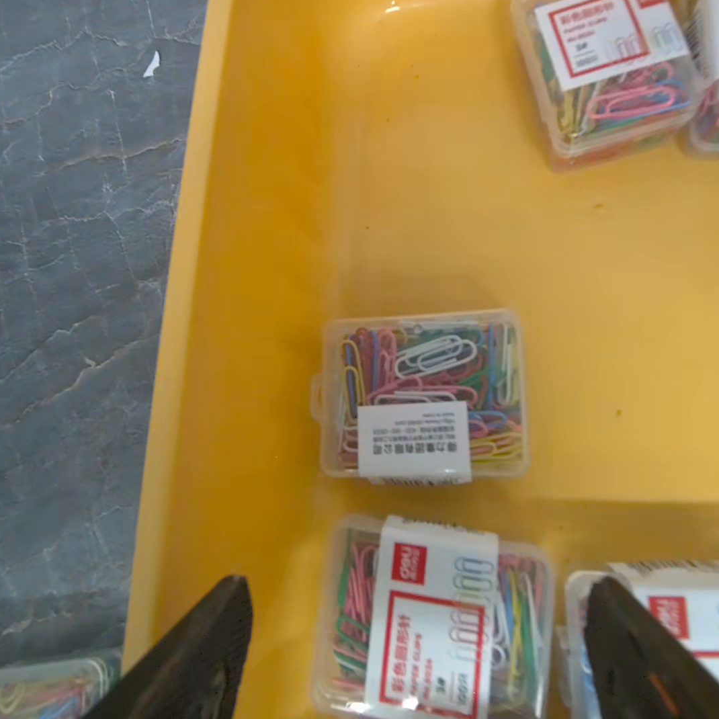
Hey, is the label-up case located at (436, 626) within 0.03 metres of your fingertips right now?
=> No
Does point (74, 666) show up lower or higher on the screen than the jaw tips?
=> Point (74, 666) is lower in the photo.
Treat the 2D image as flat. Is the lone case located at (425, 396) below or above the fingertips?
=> The lone case located at (425, 396) appears above the fingertips in the 2D image.
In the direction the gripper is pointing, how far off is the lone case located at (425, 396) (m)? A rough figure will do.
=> Roughly 0.06 metres ahead of the tips.
